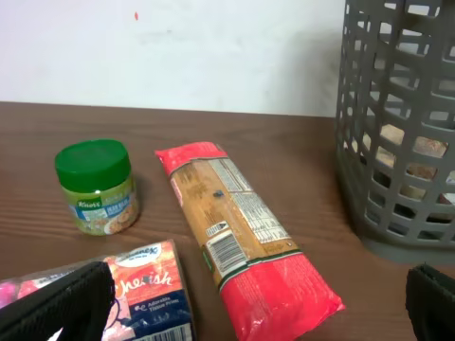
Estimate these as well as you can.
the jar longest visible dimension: 97 mm.
